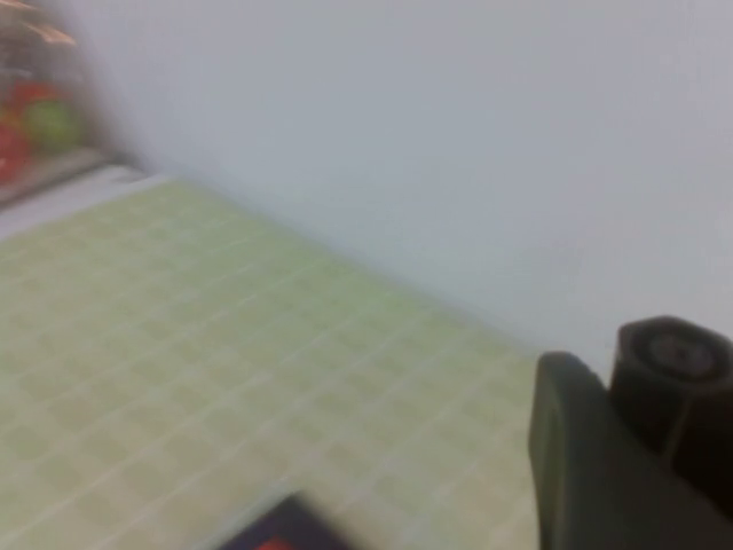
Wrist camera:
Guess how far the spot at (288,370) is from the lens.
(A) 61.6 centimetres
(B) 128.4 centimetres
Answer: (A) 61.6 centimetres
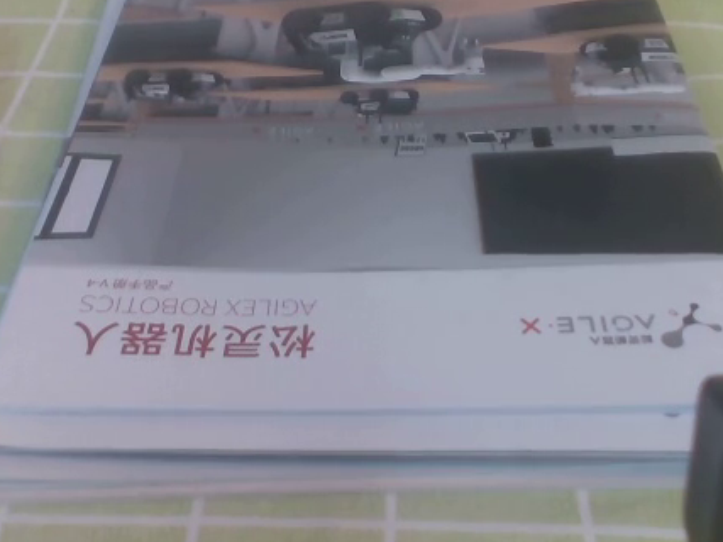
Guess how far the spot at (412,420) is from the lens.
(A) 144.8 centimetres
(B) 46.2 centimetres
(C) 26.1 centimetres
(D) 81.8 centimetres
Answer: (C) 26.1 centimetres
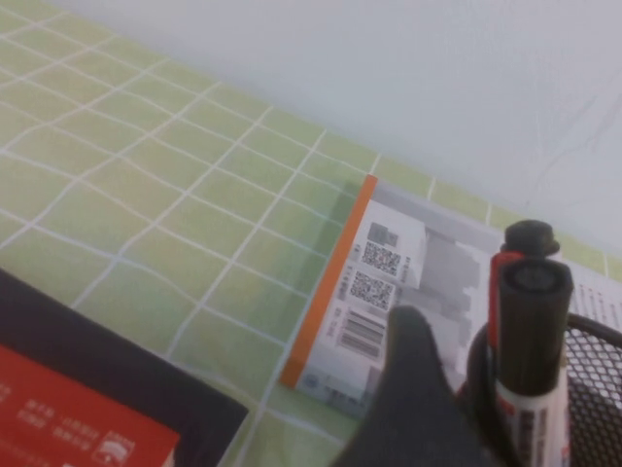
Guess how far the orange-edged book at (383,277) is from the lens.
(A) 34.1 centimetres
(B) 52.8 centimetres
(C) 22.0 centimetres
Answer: (A) 34.1 centimetres
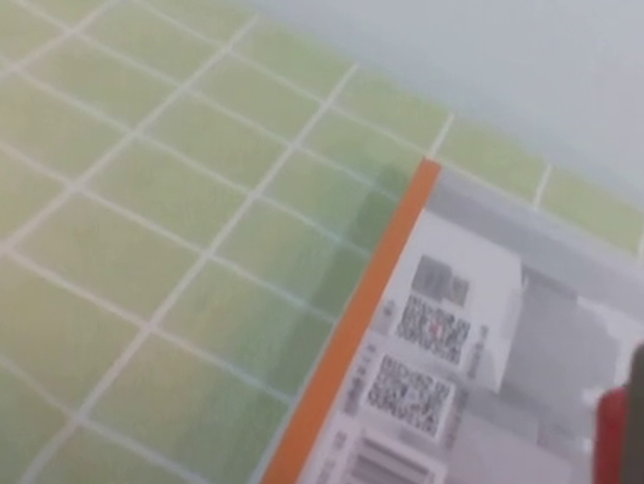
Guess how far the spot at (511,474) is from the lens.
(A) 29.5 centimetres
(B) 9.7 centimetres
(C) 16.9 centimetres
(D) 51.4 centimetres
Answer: (A) 29.5 centimetres
